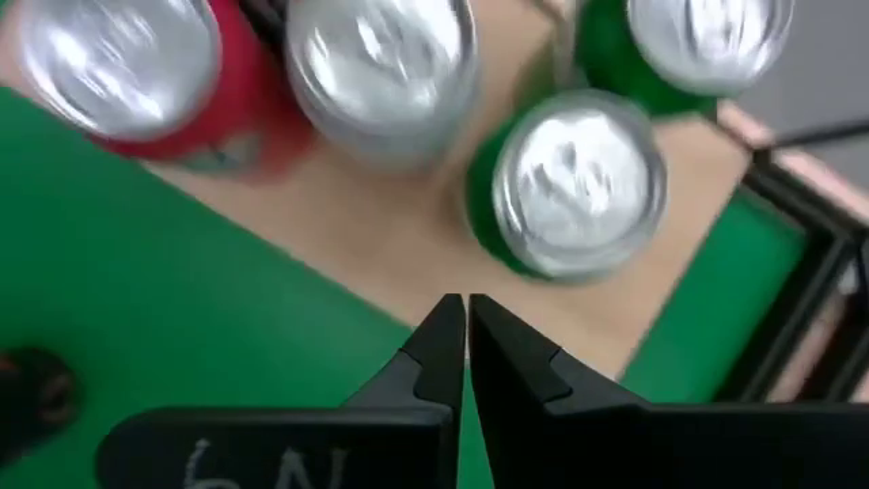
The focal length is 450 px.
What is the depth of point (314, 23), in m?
0.13
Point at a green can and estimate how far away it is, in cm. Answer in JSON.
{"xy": [674, 53], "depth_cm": 13.4}
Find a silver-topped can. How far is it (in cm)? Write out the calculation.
Location: (565, 184)
Opposite edges: (478, 241), (654, 144)
Span in the image = sqrt((654 - 478)^2 + (241 - 144)^2) = 201 px
Real span ≈ 6.3 cm
Distance = focal length * real span / span in the image = 450 * 6.3 / 201 = 14.1 cm
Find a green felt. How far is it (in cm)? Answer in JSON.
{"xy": [750, 253], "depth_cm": 31.5}
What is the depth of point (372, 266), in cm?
25.4
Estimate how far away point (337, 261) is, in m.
0.25
